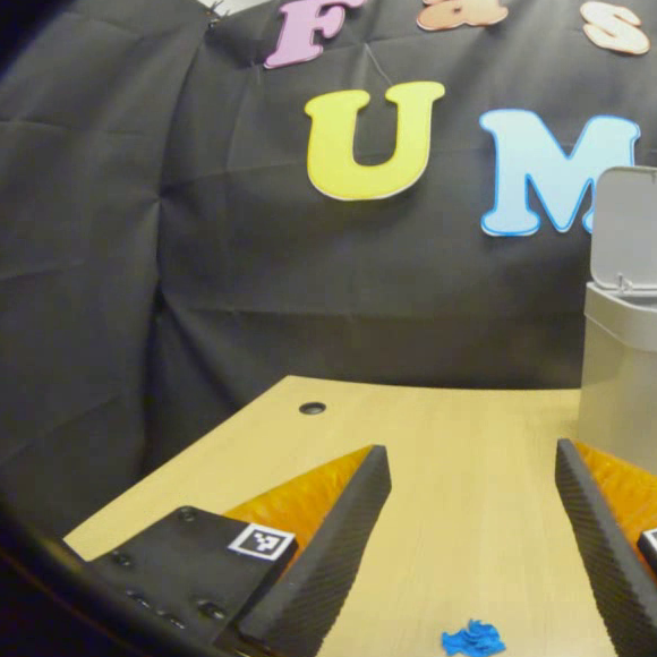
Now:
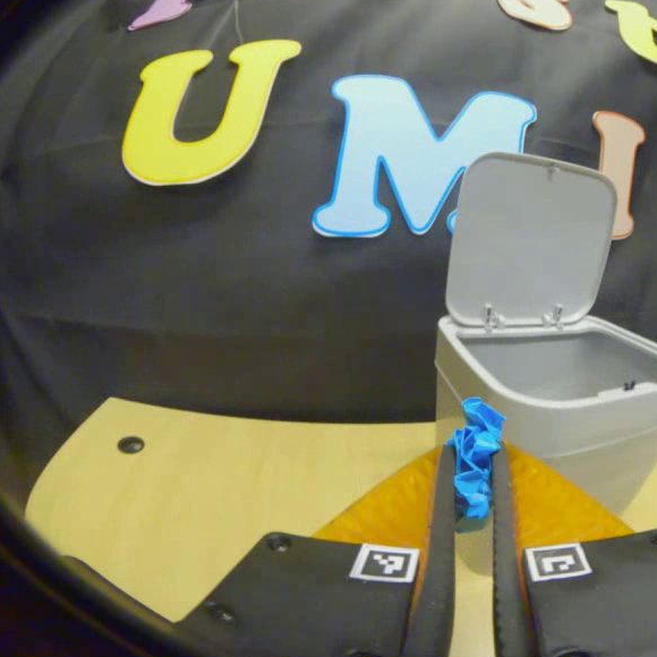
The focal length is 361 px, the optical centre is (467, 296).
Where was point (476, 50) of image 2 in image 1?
[581, 80]
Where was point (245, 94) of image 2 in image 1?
[410, 128]
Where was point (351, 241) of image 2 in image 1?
[511, 239]
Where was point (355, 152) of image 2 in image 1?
[507, 171]
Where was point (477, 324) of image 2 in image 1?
[613, 287]
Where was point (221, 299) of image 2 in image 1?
[406, 287]
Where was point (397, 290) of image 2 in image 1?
[549, 277]
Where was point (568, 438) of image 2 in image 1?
out of view
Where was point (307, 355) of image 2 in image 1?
[476, 330]
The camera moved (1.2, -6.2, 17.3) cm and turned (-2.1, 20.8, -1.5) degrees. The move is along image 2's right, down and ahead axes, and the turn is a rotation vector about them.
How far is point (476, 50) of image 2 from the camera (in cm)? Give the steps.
Same point in image 1: (581, 80)
Lens distortion: too large to triangulate
Estimated depth ≈ 52.5 cm
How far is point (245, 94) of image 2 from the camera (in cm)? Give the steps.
Same point in image 1: (410, 128)
Lens distortion: too large to triangulate
Estimated depth ≈ 42.3 cm
